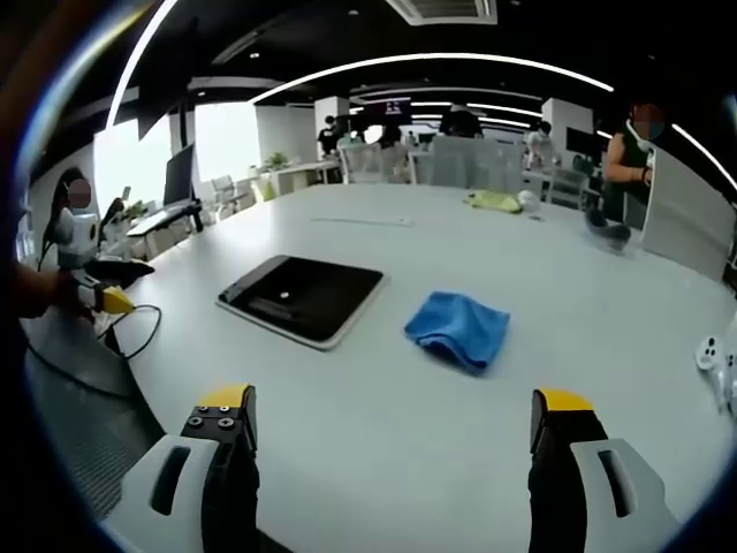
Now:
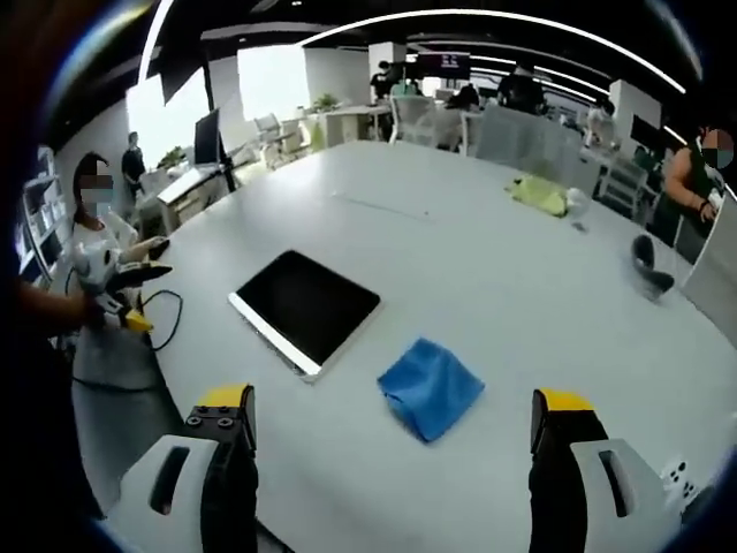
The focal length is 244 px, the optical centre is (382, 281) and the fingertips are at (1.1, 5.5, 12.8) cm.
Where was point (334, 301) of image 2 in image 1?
[338, 283]
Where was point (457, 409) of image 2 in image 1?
[496, 336]
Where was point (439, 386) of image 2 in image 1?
[470, 320]
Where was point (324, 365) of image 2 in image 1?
[341, 330]
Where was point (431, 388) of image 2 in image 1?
[463, 322]
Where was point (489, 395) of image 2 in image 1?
[516, 327]
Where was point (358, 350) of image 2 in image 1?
[371, 316]
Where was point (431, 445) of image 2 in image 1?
[479, 374]
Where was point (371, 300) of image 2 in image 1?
[375, 276]
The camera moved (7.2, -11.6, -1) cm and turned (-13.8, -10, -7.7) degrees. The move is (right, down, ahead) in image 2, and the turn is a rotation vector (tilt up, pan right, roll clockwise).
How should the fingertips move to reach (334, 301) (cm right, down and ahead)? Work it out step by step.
Match in image 1: (338, 283)
Lens distortion: small
Without the rotation = (338, 283) rotated by (13.8, 10, 7.7) degrees = (385, 220)
Shift in y = 220 - 301 = -81 px
Pixels from centre = 220 - 281 = -61 px
Depth = (focal length · move down - pixels from centre · move ahead) / shift = (244 · (-11.6) - (-61) · (-1)) / (-81) = (-2830.4 - 61) / (-81) = -2891.4 / (-81) = 35.7 cm
Right of the camera ≈ -7.2 cm
Down from the camera ≈ 2.9 cm
From the fingertips = (right, down, depth) - fingertips = (-7.2, 2.9, 35.7) - (1.1, 5.5, 12.8) = (-8.3, -2.6, 22.9) cm
Between the fingers? no
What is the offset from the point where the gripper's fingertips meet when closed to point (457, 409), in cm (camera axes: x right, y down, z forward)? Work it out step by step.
Match in image 1: (496, 336)
Lens distortion: too large to triangulate
Estimated depth ≈ 22.5 cm
Right of the camera ≈ 8.0 cm
Down from the camera ≈ 13.6 cm
From the fingertips = (right, down, depth) - fingertips = (8.0, 13.6, 22.5) - (1.1, 5.5, 12.8) = (6.9, 8.1, 9.7) cm
Between the fingers? no
